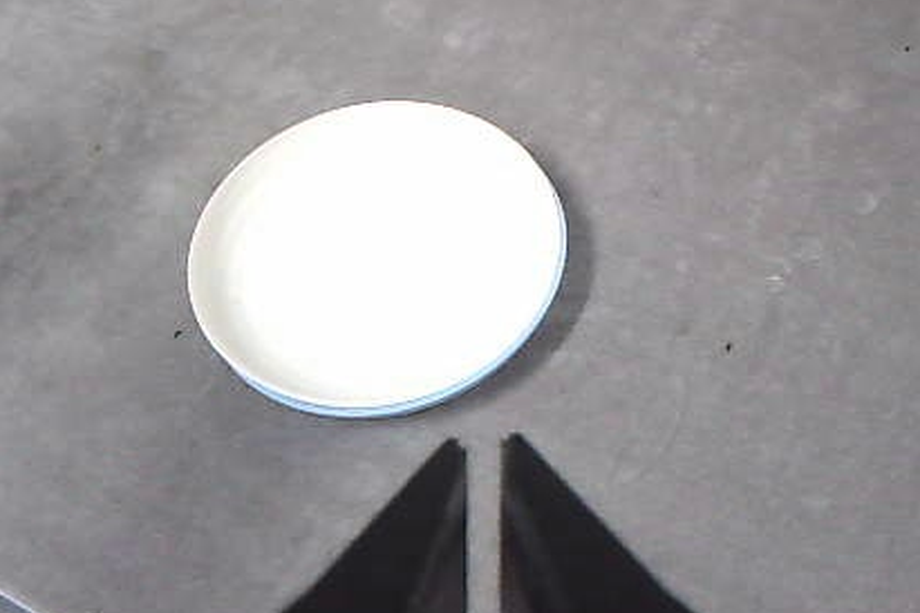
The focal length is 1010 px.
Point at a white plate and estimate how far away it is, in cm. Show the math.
Pixel: (379, 251)
Edges: (251, 384), (502, 132)
Size in the image = sqrt((502 - 251)**2 + (384 - 132)**2) = 356 px
Real size ~ 19.7 cm
Distance from the camera = focal length * real size / size in the image = 1010 * 19.7 / 356 = 55.9 cm
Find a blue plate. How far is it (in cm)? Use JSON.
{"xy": [417, 403], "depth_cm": 49.3}
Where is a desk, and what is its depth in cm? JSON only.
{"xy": [820, 99], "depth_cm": 59.2}
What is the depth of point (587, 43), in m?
0.658
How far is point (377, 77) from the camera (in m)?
0.673
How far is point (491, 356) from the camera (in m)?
0.503
